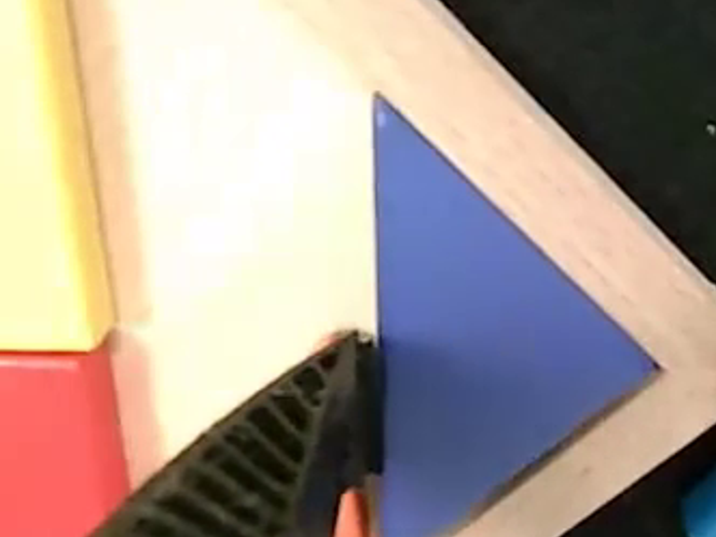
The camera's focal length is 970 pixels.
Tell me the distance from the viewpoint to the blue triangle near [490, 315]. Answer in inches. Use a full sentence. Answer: From the lens, the blue triangle near [490, 315] is about 4.9 inches away.
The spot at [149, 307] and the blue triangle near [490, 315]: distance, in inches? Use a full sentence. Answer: In the real scene, the spot at [149, 307] and the blue triangle near [490, 315] are separated by 1.8 inches, point to point.
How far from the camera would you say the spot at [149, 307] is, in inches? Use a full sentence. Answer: The spot at [149, 307] is at a depth of 5.3 inches.
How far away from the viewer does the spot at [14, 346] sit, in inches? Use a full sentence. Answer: The camera is separated from the spot at [14, 346] by 5.2 inches.
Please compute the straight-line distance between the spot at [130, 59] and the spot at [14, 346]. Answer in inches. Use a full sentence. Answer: Measured in 3D, the distance from the spot at [130, 59] to the spot at [14, 346] is 1.6 inches.
